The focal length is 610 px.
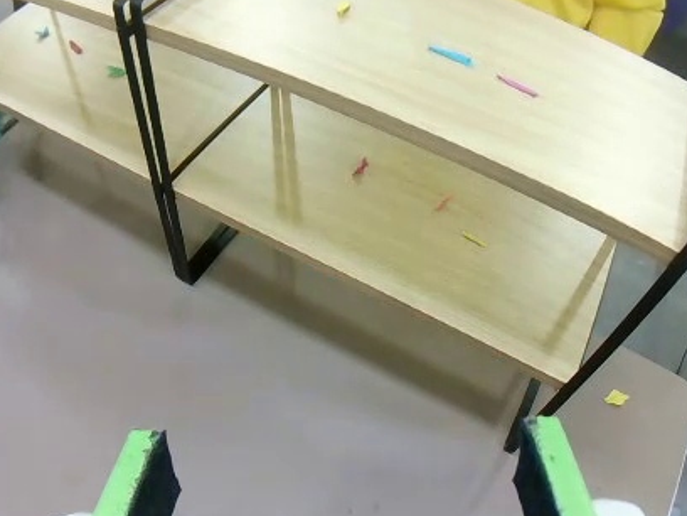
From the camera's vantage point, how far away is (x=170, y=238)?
0.605 metres

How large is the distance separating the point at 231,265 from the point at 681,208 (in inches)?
19.40

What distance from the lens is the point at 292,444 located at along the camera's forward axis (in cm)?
57.8

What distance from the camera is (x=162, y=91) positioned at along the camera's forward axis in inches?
24.87

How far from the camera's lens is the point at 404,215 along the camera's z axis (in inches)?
21.61

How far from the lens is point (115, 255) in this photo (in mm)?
688

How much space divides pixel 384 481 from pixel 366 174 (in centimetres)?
29.7

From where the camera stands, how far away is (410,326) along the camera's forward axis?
0.666 meters

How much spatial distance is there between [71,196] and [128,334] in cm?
22.7

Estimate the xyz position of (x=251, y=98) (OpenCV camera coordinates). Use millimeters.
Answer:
(-98, -170, 630)

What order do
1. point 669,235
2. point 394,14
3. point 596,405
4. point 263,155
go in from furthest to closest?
1. point 596,405
2. point 263,155
3. point 394,14
4. point 669,235

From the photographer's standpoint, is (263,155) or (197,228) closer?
(263,155)

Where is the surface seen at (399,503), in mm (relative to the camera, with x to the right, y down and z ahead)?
(55, 235, 551)

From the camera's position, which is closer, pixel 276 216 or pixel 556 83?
pixel 556 83

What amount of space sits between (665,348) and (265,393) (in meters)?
1.470

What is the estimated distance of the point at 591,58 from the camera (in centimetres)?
42.4

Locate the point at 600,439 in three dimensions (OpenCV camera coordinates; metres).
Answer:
(0.278, 0.195, 0.598)

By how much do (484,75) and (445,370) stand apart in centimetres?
34.6

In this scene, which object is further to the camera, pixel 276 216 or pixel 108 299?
pixel 108 299

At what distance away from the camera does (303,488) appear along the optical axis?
0.553 m

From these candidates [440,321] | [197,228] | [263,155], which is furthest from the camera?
[197,228]

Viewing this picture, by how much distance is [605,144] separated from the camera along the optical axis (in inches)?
14.42

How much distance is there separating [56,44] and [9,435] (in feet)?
1.536
